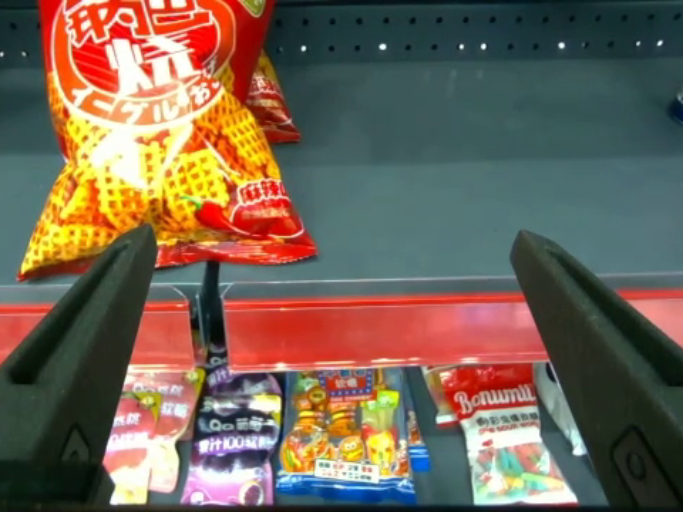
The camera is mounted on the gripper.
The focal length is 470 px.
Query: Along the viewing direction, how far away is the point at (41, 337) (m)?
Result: 0.078 meters.
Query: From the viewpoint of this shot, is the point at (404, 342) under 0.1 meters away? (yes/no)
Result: No.
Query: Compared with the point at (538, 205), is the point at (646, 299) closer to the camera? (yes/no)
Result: Yes.
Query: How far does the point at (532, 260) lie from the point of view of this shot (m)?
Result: 0.118 meters.
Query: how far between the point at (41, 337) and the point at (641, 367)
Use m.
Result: 0.106 meters.
